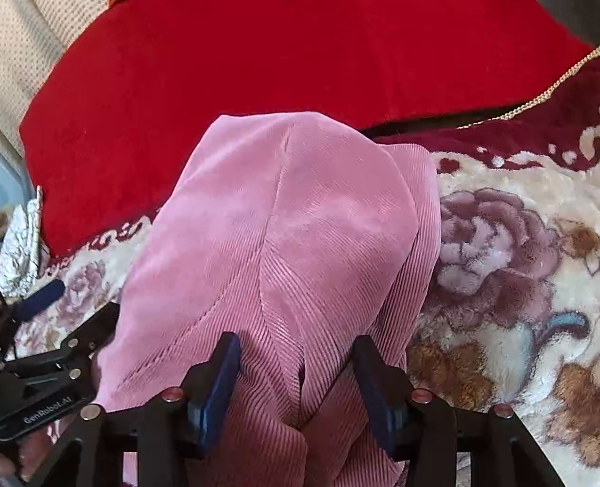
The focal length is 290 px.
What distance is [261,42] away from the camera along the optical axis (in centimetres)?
33.9

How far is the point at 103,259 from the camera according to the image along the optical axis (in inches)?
15.51

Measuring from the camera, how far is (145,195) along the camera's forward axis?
488 mm

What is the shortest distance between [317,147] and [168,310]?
0.393 ft

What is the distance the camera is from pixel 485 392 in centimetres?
11.3

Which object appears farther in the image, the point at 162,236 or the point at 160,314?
the point at 162,236

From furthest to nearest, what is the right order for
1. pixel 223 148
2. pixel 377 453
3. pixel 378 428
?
1. pixel 223 148
2. pixel 377 453
3. pixel 378 428

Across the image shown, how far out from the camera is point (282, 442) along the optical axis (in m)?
0.085

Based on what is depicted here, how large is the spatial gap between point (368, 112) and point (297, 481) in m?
0.356

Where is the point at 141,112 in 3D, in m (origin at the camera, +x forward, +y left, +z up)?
(0.441, 0.291, 0.250)

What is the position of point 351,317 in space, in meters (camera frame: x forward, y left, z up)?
(0.113, -0.021, -0.030)

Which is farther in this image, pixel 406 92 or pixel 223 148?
pixel 406 92

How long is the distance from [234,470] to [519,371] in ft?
0.480

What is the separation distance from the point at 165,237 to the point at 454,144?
288 millimetres

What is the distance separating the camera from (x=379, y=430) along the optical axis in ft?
0.231

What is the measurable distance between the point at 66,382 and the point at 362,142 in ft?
0.700

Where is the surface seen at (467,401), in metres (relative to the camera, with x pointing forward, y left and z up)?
(0.114, -0.087, -0.079)

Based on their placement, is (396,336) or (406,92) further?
(406,92)

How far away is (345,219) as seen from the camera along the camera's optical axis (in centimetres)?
13.6

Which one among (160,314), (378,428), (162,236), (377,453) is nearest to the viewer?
(378,428)

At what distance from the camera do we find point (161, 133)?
441mm

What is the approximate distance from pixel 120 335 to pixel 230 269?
7.2 centimetres

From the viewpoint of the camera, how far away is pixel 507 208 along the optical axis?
184 mm
